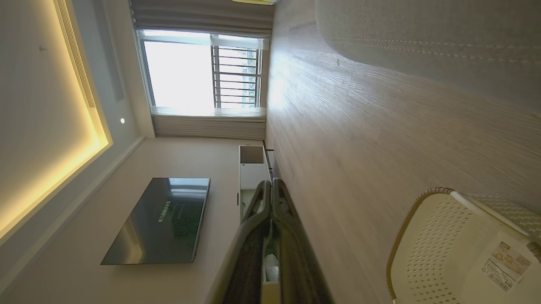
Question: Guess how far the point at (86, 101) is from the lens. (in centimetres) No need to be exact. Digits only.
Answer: 264

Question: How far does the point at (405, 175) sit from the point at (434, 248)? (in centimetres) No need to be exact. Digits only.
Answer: 24

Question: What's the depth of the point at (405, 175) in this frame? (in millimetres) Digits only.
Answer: 605

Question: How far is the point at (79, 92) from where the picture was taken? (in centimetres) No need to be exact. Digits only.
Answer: 259

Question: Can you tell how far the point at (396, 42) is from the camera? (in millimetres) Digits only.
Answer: 216

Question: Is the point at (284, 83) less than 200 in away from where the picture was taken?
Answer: Yes

